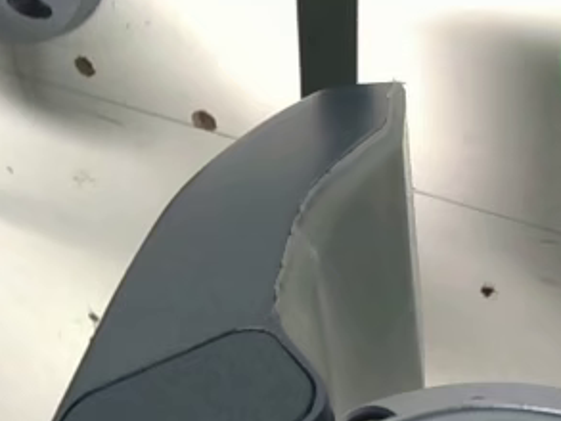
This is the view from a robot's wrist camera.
the point at (468,316) z distance from camera:
263 mm
range offset the point at (39,408) behind the point at (452,242):
251 mm
distance the point at (159,381) to the point at (514,148):
162 mm
the point at (159,381) or the point at (35,420) in front:
the point at (159,381)
